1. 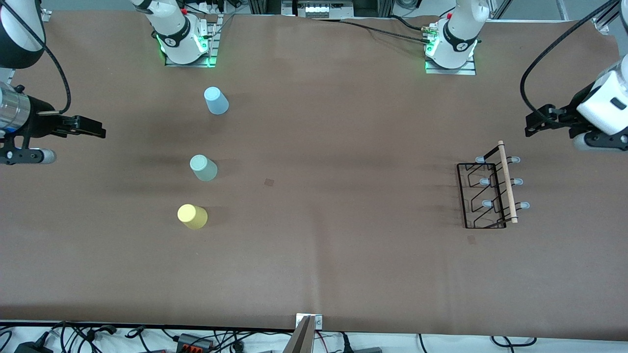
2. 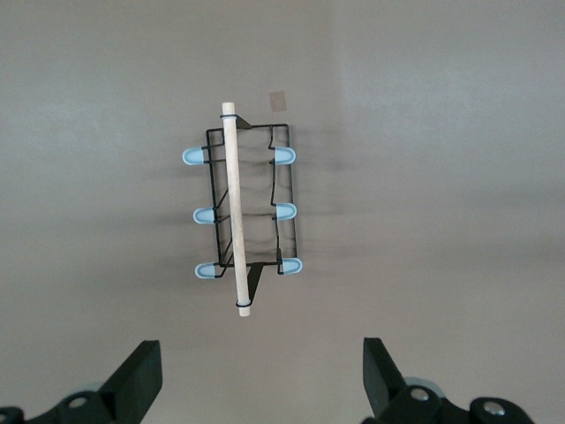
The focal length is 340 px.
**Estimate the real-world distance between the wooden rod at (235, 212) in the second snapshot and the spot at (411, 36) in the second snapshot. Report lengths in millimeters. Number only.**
390

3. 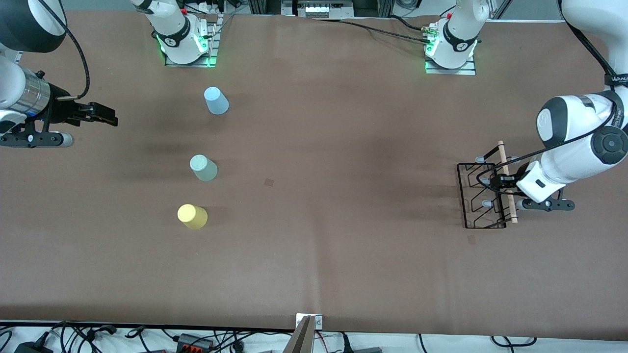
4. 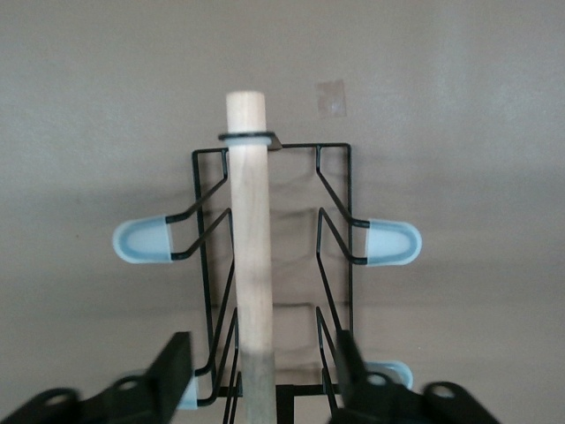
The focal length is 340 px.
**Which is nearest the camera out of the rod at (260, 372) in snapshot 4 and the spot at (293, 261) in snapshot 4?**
rod at (260, 372) in snapshot 4

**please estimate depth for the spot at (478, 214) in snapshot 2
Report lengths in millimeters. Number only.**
559

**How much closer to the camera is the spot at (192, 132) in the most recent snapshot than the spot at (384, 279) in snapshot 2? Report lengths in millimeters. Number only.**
295

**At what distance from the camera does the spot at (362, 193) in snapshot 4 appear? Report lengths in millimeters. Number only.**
294

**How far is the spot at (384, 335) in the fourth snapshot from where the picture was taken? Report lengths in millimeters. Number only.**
315

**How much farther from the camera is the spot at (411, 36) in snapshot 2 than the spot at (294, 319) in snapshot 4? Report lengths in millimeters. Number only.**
200

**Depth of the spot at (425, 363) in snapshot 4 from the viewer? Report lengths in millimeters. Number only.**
319

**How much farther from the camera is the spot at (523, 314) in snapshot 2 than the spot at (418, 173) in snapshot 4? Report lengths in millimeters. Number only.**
297

